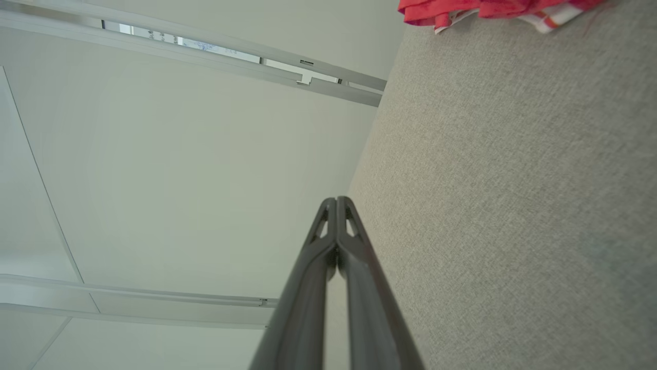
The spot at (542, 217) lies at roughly 5.3 inches from the camera.
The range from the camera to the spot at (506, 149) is 6.4 inches.
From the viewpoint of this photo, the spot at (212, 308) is 44.8 inches away.
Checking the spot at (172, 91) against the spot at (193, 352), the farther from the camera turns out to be the spot at (193, 352).
